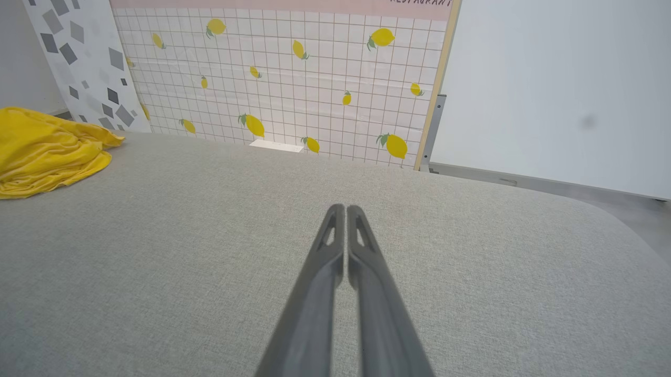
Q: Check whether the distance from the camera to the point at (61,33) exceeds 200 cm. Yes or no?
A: no
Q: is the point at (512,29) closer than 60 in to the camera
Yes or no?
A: yes
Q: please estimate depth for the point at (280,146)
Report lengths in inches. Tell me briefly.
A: The camera is separated from the point at (280,146) by 41.6 in.
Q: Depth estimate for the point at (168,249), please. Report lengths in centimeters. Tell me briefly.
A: In camera coordinates, the point at (168,249) has a depth of 29.8 cm.
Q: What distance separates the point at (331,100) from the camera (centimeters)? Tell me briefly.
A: The camera sees the point at (331,100) at a depth of 94.4 cm.
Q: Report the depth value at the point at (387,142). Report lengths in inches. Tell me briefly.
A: Looking through the camera, the point at (387,142) is about 38.3 in away.
